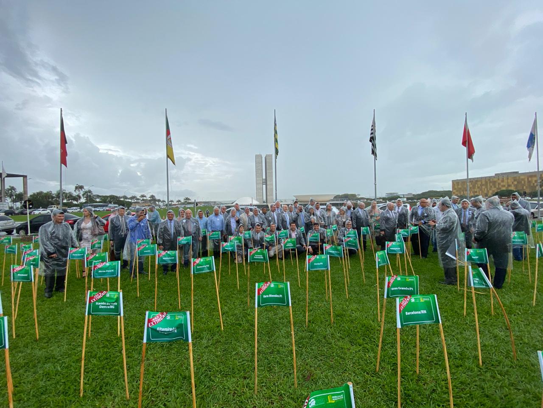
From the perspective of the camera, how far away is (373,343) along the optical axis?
3.81 meters

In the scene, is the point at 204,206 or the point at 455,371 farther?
the point at 204,206

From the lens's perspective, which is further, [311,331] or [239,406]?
[311,331]

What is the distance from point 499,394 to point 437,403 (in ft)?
2.41

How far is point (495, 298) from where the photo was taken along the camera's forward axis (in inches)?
208

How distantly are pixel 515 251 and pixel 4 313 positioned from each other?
47.3ft

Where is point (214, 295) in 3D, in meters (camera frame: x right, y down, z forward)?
(-1.35, 2.16, 5.85)

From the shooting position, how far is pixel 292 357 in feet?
11.7

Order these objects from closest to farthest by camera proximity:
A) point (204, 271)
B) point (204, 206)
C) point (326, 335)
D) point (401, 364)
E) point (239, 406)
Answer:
point (239, 406)
point (401, 364)
point (326, 335)
point (204, 271)
point (204, 206)

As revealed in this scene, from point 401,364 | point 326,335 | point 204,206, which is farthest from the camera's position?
point 204,206

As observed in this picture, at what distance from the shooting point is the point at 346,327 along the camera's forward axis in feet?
13.9

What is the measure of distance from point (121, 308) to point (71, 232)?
14.4 ft

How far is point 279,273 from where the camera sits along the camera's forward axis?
7539 mm

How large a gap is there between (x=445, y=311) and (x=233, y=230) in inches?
272

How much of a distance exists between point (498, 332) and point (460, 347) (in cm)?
88

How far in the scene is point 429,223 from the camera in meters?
7.13

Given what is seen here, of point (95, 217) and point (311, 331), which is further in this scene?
point (95, 217)

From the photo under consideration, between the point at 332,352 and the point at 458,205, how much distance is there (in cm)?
995

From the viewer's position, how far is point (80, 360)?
12.0ft

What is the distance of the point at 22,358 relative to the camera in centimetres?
371

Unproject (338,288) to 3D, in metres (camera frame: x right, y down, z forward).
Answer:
(1.65, 2.07, 6.09)

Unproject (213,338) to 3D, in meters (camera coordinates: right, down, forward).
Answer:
(-0.95, 2.21, 4.08)

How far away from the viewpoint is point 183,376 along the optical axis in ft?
10.7
